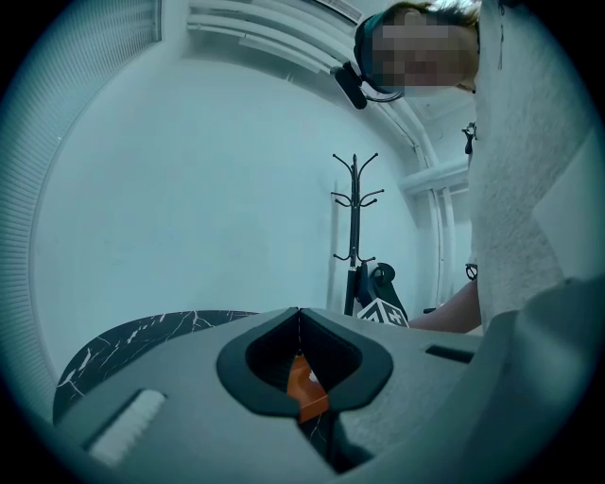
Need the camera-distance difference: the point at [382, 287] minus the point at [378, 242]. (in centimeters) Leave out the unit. -30.2
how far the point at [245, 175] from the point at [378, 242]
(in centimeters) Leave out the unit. 121.3
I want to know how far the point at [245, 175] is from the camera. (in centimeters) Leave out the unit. 75.6
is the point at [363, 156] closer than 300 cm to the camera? yes
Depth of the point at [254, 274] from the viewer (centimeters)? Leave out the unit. 73.3
